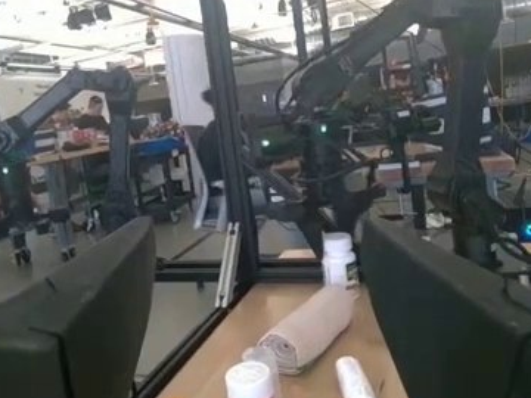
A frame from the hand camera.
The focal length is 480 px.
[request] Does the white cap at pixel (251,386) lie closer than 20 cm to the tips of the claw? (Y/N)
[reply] N.
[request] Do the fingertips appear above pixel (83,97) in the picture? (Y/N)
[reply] N.
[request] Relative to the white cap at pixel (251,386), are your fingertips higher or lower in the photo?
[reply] Higher.
